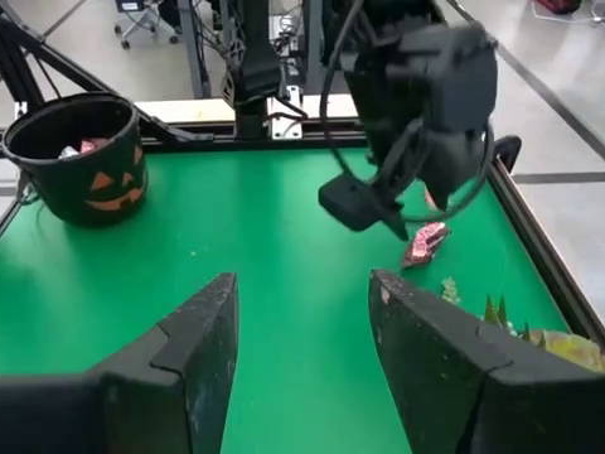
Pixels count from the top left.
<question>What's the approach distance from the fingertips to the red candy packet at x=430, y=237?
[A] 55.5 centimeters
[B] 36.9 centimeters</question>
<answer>[B]</answer>
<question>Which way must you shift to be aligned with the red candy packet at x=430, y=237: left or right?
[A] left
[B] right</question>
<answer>[B]</answer>
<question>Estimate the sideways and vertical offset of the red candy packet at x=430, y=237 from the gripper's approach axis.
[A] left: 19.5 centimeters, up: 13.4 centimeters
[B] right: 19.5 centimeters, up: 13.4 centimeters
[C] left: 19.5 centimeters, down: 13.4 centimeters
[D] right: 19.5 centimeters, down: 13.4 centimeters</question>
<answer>[D]</answer>
